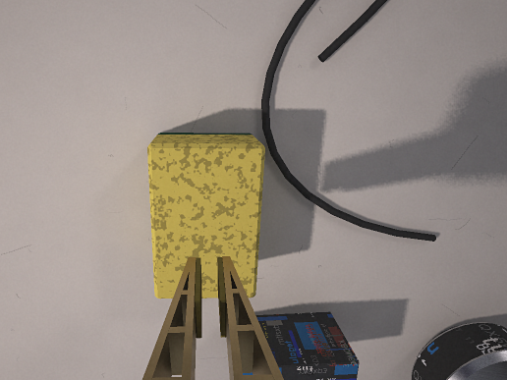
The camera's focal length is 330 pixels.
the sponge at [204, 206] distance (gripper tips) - 38 millimetres.
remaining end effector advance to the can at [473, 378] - 33 millimetres.
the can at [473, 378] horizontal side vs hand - Right.
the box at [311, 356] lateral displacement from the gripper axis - Right: 63 millimetres.
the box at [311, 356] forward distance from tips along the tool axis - 27 millimetres.
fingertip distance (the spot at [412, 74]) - 162 millimetres.
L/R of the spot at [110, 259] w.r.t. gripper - Left.
